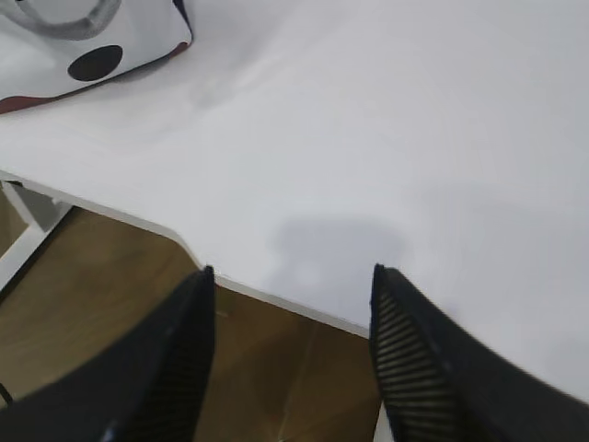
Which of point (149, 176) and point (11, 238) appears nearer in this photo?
point (149, 176)

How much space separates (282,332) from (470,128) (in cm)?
91.4

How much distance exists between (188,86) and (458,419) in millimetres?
444

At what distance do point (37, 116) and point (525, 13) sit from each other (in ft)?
1.899

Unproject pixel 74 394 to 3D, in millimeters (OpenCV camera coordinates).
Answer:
(-33, 28, 67)

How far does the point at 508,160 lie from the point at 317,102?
19.1 cm

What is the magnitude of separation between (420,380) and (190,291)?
51 millimetres

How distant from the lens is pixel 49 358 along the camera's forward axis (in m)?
1.145

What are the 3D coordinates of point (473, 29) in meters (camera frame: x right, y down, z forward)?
(0.214, -0.211, 0.552)

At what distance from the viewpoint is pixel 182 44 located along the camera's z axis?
497 mm

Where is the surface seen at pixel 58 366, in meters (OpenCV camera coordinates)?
(-0.594, 0.405, 1.135)

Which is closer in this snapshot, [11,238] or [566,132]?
[566,132]

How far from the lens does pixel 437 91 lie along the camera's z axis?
1.576ft

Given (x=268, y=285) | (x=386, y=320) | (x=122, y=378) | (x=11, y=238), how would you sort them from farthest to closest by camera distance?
(x=11, y=238), (x=268, y=285), (x=386, y=320), (x=122, y=378)

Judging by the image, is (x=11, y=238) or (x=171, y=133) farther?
(x=11, y=238)

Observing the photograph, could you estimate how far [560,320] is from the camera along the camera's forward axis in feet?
1.104

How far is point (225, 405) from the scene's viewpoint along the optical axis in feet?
3.665

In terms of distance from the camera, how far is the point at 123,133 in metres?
0.417

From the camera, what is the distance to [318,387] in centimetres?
115.8

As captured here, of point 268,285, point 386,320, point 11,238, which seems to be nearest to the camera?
point 386,320

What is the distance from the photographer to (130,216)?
37.1 cm

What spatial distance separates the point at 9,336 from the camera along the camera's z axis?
1170mm

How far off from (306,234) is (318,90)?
0.177 meters
